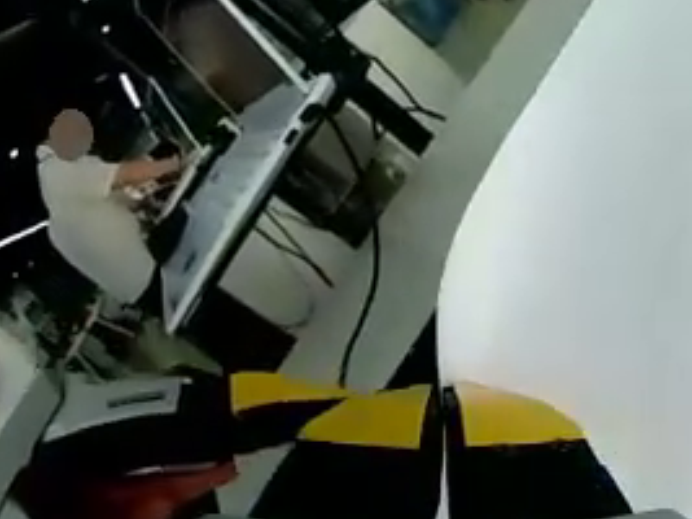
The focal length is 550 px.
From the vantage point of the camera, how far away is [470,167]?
17.25 inches

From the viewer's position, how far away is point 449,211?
423 mm

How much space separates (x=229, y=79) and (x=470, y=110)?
281mm

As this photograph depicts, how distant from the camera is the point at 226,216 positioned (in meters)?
0.464

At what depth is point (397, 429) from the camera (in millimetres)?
96

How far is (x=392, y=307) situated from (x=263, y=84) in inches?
10.20

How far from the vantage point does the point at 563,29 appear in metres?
0.440

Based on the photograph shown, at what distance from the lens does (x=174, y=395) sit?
8.22 inches

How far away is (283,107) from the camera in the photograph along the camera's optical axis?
498 millimetres

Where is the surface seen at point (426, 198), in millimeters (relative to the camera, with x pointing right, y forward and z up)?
(70, 475, 53)

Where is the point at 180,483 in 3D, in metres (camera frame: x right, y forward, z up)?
(-0.073, 0.216, -0.098)

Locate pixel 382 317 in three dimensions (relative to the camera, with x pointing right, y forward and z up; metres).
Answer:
(0.027, 0.413, -0.044)

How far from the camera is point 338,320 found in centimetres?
47.9

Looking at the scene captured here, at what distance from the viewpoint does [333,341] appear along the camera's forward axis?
0.463m

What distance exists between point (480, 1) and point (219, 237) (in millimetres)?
3616
